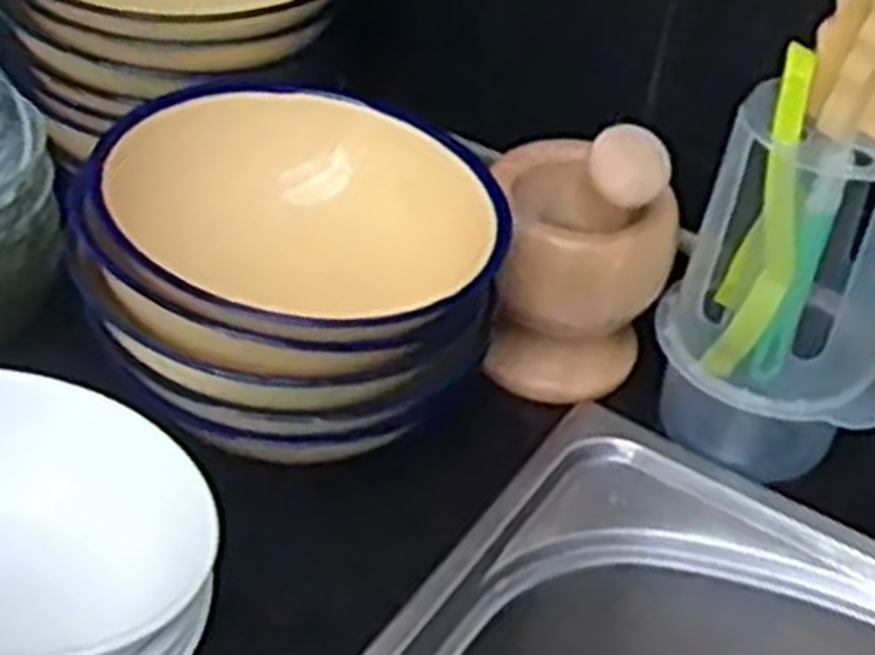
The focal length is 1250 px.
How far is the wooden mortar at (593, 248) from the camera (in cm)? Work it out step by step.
Opposite edges: (577, 138), (577, 403)
Physical span: about 13.9 cm
Span in pixels = 403 - 138 = 265 px
Depth = focal length * physical span / span in pixels = 1250 * 13.9 / 265 = 65.6 cm
